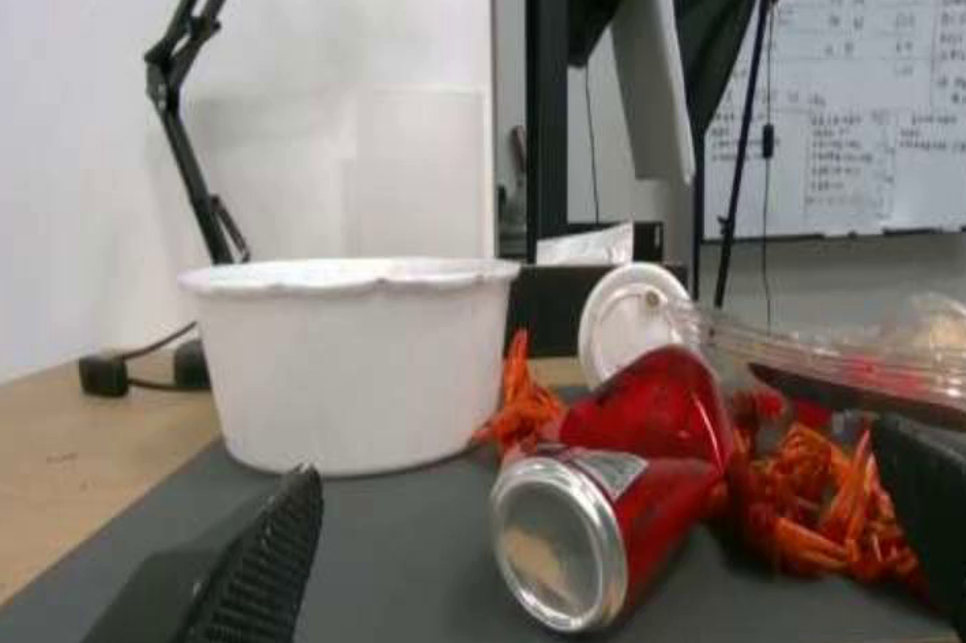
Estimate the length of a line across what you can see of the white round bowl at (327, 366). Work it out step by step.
True size ≈ 18.1 cm
Endpoints: (210, 369), (500, 364)
Apparent size = √((500 − 210)² + (369 − 364)²) = 290 px
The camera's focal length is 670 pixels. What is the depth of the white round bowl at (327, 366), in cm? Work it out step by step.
Depth = focal length × true size / apparent size = 670 × 18.1 / 290 = 41.8 cm
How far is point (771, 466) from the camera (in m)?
0.31
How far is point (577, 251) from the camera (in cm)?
82.0
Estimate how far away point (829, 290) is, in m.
2.71
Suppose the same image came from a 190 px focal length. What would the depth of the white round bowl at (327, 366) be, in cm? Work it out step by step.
Depth = focal length × true size / apparent size = 190 × 18.1 / 290 = 11.9 cm
